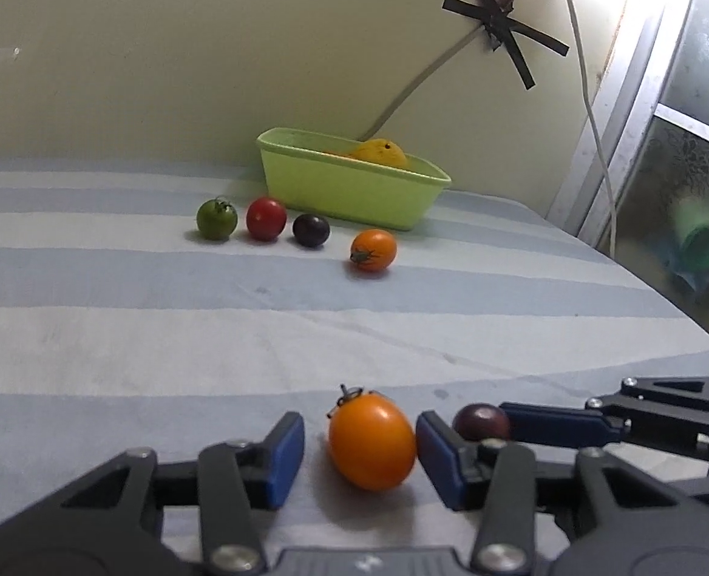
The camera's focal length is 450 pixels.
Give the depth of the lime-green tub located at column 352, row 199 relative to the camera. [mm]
Approximately 377 mm.
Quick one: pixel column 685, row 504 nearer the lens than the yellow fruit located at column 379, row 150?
Yep.
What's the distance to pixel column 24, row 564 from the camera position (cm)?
Approximately 4.4 cm.
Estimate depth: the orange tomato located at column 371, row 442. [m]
Approximately 0.141 m.
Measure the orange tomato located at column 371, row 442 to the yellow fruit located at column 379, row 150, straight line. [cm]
Approximately 36.9 cm.
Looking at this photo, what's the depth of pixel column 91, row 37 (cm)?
Approximately 35.2 cm.
